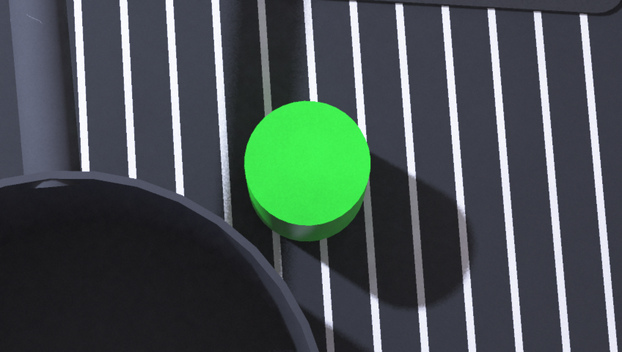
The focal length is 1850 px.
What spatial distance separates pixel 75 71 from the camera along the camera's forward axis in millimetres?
829

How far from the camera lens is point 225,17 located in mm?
834

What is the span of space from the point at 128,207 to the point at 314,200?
7.6cm

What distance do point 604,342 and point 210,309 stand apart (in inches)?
6.82

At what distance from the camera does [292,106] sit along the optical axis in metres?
0.769

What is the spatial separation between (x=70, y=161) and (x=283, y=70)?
5.91 inches

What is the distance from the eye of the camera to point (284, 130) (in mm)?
768

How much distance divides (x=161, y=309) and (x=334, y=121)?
118 mm

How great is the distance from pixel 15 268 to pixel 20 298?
0.045 ft

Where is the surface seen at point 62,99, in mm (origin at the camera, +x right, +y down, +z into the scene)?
(-95, -29, 708)

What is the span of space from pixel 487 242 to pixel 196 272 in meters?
0.129

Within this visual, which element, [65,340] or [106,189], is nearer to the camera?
[106,189]

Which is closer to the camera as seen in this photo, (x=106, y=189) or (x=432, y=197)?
(x=106, y=189)

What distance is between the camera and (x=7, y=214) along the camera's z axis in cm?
75.7

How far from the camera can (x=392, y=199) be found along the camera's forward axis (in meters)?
0.822

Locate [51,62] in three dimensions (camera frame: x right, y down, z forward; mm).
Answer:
(-99, -43, 706)

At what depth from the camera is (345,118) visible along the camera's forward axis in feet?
2.522

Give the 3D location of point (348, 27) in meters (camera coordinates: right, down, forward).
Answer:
(0.017, -0.067, 0.833)

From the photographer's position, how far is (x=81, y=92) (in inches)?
32.60

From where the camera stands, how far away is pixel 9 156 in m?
0.823
